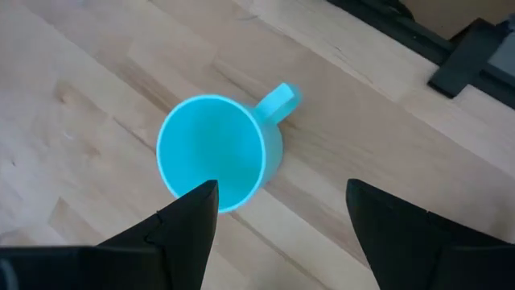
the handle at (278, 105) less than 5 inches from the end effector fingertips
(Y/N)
Y
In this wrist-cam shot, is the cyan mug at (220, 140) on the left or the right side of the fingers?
Left
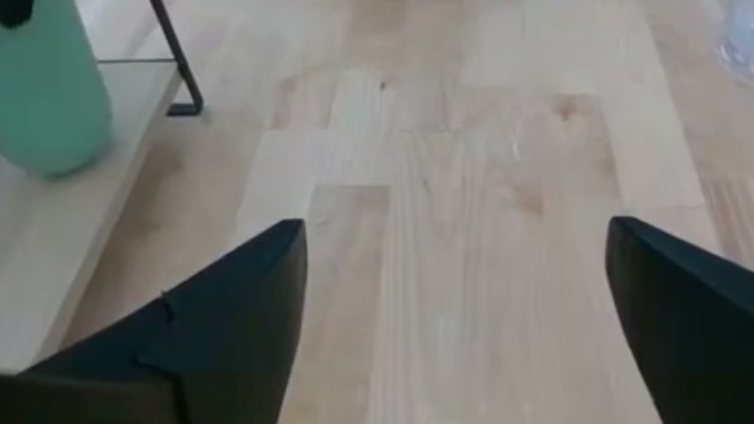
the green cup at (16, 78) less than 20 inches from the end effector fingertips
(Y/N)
Y
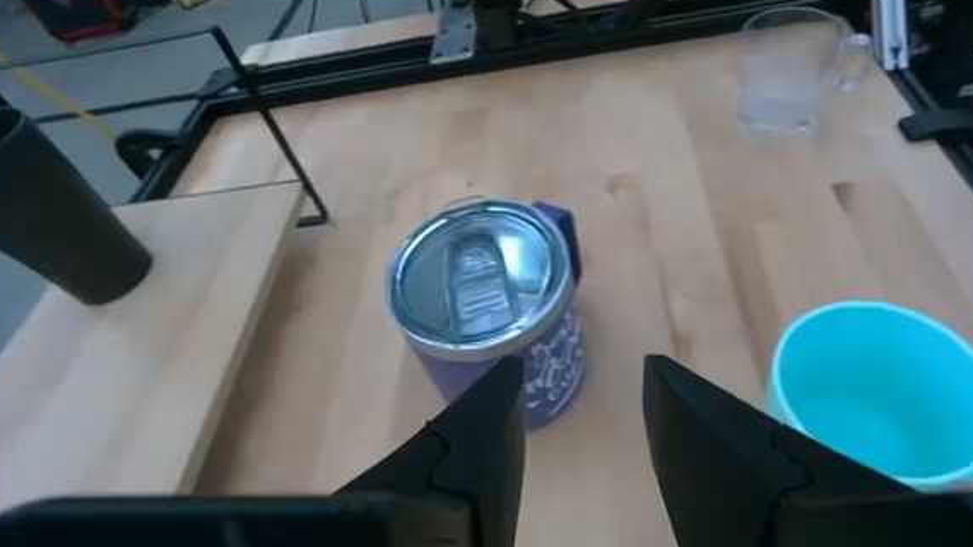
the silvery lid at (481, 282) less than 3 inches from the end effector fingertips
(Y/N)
N
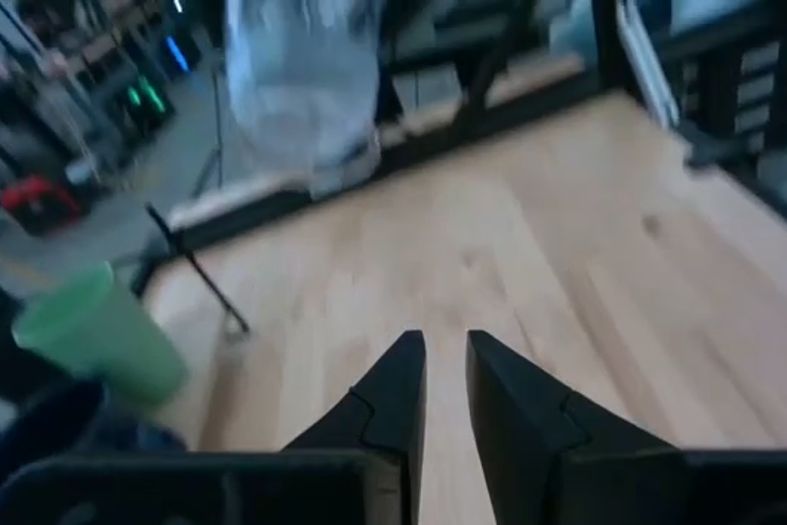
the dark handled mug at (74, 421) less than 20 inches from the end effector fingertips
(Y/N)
Y
